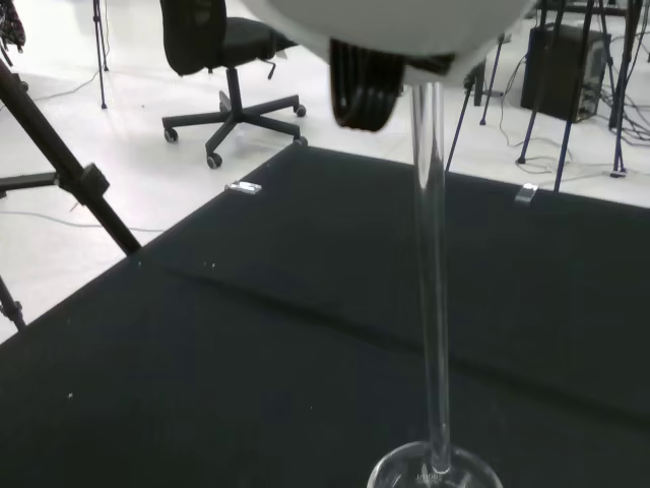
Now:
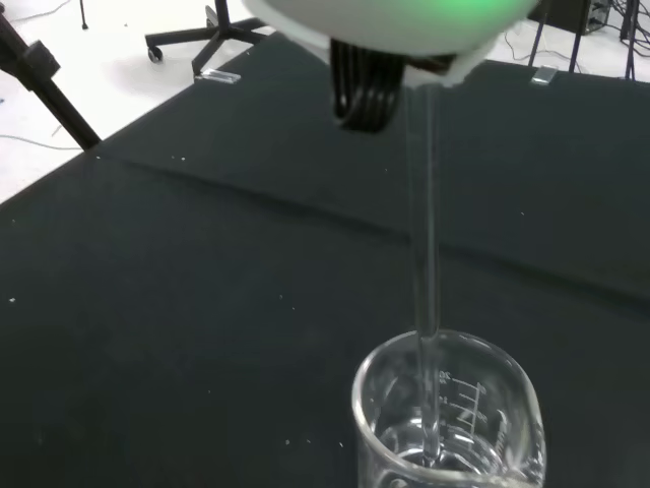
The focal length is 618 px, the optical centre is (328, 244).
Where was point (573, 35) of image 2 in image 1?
[564, 122]
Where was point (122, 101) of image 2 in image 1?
[138, 179]
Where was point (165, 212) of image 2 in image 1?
[200, 316]
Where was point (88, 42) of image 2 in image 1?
[108, 122]
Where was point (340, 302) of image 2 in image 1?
[351, 402]
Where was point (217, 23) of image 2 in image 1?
[230, 108]
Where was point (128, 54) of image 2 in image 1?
[145, 134]
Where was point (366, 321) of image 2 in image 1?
[373, 420]
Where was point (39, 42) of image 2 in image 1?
[93, 164]
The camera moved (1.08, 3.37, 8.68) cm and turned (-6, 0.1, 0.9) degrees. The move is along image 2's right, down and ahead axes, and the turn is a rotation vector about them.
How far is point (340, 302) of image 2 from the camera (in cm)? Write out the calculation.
In image 1: (351, 402)
Lens distortion: small
Without the rotation = (351, 402) rotated by (6, -0.1, -0.9) degrees = (351, 334)
Shift in y = 334 - 302 = 32 px
Pixels from centre = 334 - 244 = 90 px
Depth = (focal length × move down - pixels from centre × move ahead) / shift = (618 × 3.37 - 90 × 8.68) / 32 = (2082.66 - 781.2) / 32 = 1301.46 / 32 = 40.7 cm
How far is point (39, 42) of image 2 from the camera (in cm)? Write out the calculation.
In image 1: (93, 164)
Lens distortion: small
Without the rotation = (93, 164) rotated by (6, -0.1, -0.9) degrees = (86, 101)
Shift in y = 101 - 42 = 59 px
Pixels from centre = 101 - 244 = -143 px
Depth = (focal length × move down - pixels from centre × move ahead) / shift = (618 × 3.37 - (-143) × 8.68) / 59 = (2082.66 - (-1241.24)) / 59 = 3323.9 / 59 = 56.3 cm
